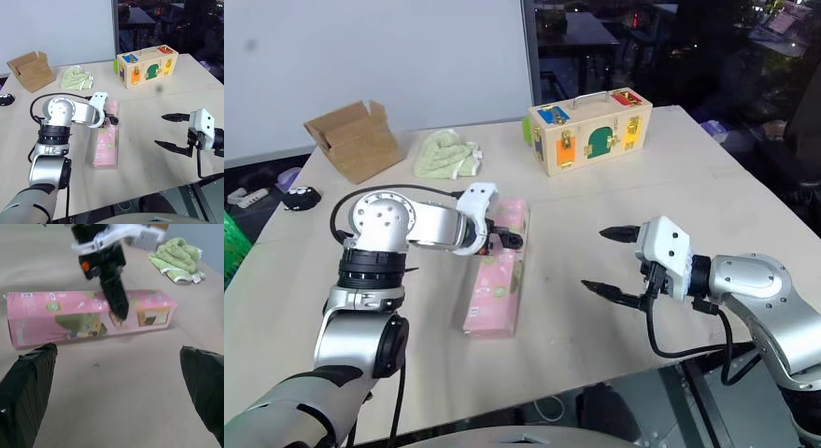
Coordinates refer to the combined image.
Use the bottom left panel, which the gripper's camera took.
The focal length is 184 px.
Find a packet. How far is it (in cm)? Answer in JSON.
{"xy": [46, 317], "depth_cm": 22.7}
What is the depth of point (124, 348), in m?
0.276
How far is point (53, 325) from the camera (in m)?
0.239
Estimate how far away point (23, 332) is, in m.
0.229
